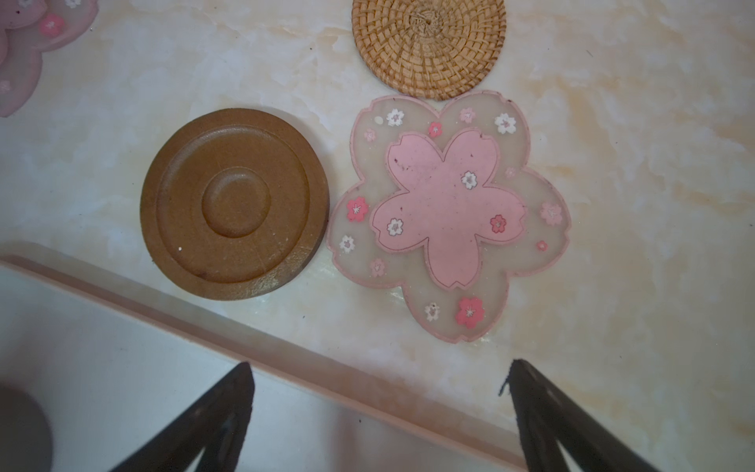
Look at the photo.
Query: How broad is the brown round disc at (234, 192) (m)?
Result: 0.111
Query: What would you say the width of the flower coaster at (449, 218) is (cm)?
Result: 14.9
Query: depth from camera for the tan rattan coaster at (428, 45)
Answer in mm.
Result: 184
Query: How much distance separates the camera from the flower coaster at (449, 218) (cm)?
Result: 17.1
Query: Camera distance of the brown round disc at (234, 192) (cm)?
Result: 16.4
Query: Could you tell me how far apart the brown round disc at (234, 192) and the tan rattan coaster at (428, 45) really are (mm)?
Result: 160
